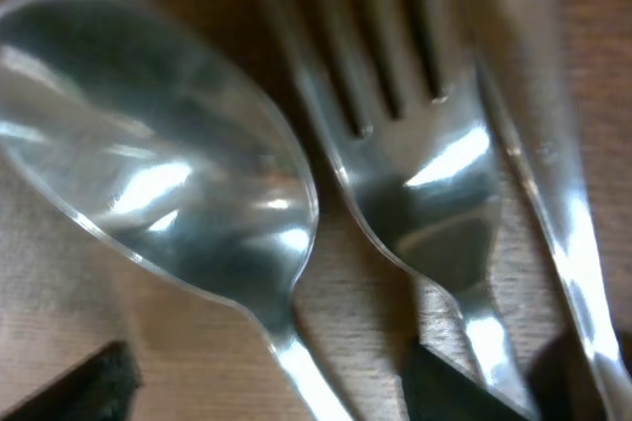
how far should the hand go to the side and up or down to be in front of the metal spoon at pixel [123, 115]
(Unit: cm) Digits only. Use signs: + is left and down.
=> (2.6, -5.8)
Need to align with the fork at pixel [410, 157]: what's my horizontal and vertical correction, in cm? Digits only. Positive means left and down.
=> (-2.7, -5.1)
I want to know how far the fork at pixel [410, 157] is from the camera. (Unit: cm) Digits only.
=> 7.2
